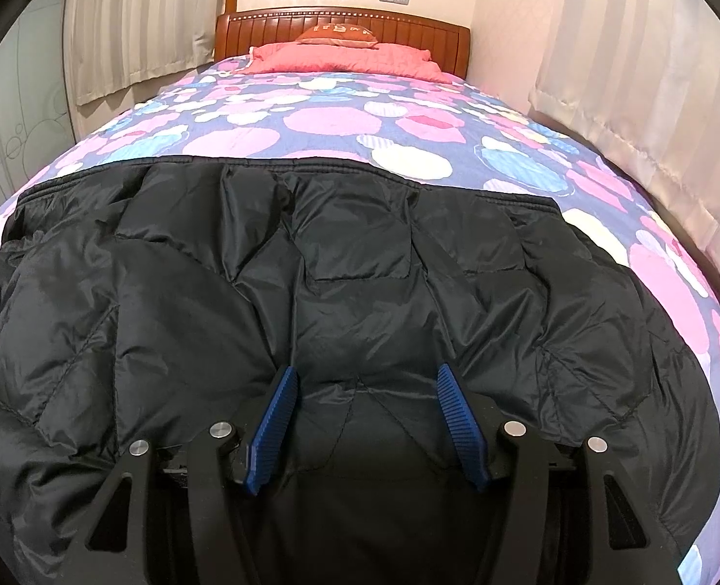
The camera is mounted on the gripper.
Measured from the camera, is the surface at (339, 431) farther than the surface at (137, 277)?
A. Yes
B. No
=> B
Could you estimate how far the surface at (351, 184) is from the camera?
A. 47.4 cm
B. 18.0 cm
C. 29.2 cm
D. 11.0 cm
=> B
How far from the camera would you say the surface at (139, 387) is?
A. 6.7 cm
B. 4.6 cm
C. 9.8 cm
=> C
How far back from the lens is the surface at (263, 341)?
A. 12.8 cm
B. 22.3 cm
=> A
Do you think the surface at (283, 187) or the surface at (296, 498) is closer to the camera?
A. the surface at (296, 498)
B. the surface at (283, 187)
=> A
Taking depth into account, what's the distance between the surface at (263, 341) and the surface at (283, 187)?
A. 21.3 cm
B. 10.4 cm
=> B
